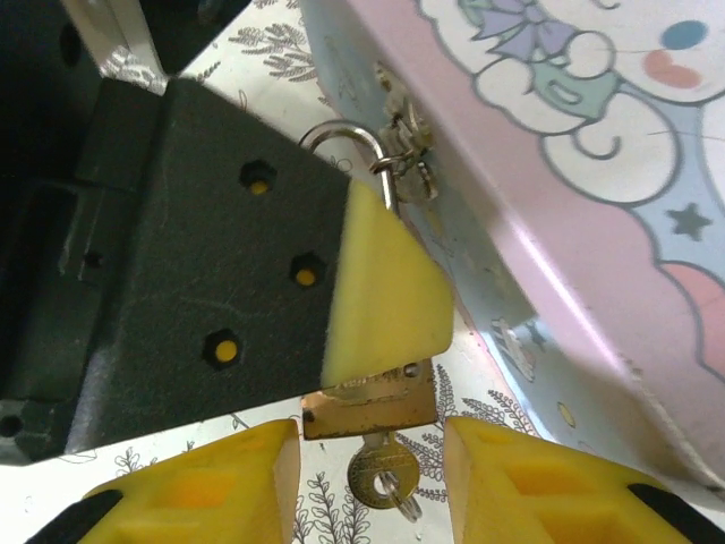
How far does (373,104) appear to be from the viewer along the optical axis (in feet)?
0.376

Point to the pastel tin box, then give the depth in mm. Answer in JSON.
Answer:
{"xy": [589, 181], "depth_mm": 70}

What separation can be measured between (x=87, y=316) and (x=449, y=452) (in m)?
0.068

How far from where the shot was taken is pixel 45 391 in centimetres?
6.0

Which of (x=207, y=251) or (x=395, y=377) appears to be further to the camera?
(x=395, y=377)

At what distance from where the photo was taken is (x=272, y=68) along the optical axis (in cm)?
18.2

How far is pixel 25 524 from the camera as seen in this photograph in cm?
12.8

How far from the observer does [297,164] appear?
2.82 inches

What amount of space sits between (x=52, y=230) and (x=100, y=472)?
3.93 inches

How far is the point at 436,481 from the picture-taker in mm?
122

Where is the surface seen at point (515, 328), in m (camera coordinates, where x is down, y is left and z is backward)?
(0.012, -0.033, -0.097)

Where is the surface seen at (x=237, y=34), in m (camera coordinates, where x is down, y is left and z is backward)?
(-0.103, 0.056, -0.191)

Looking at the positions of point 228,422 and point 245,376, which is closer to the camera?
point 245,376

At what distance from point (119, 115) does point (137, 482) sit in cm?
5.7

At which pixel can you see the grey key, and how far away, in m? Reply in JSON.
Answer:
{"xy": [383, 477], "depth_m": 0.099}

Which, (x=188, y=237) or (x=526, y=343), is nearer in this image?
(x=188, y=237)

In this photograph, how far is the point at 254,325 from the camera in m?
0.064

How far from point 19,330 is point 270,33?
0.556 feet

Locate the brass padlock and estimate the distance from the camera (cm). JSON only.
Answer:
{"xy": [369, 409], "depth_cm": 9.5}

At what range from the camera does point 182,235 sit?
64 mm
